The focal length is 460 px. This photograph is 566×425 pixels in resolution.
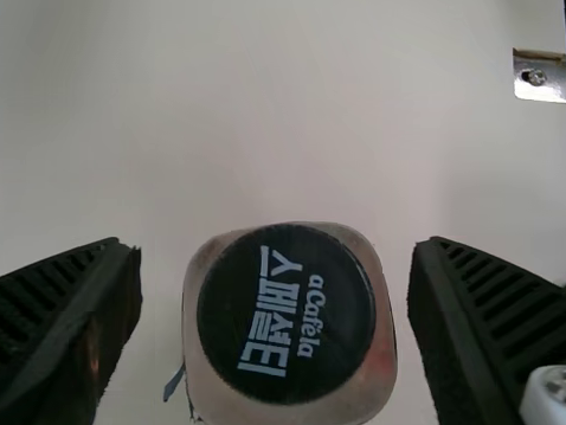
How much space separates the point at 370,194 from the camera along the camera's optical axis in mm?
275

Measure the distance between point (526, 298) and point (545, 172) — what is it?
0.747ft

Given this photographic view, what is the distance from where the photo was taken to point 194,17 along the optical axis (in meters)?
0.309

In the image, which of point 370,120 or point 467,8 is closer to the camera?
point 370,120

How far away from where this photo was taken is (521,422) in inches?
2.62

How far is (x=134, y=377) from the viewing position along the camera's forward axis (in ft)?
0.812

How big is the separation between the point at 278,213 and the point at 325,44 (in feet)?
0.394

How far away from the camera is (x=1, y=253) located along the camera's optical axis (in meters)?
0.266

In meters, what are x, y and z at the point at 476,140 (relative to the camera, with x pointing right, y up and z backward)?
(0.123, 0.046, -0.285)

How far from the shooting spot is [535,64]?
0.989 feet

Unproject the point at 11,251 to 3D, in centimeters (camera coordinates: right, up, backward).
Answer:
(-15.3, -2.2, -26.6)

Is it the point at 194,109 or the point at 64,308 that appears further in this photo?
the point at 194,109

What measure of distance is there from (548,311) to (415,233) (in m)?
0.188

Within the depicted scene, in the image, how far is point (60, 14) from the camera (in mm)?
309

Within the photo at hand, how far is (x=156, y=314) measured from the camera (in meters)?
0.256

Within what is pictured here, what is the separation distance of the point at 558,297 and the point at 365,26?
0.263 m

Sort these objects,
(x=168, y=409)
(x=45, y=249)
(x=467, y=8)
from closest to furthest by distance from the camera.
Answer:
(x=168, y=409) < (x=45, y=249) < (x=467, y=8)

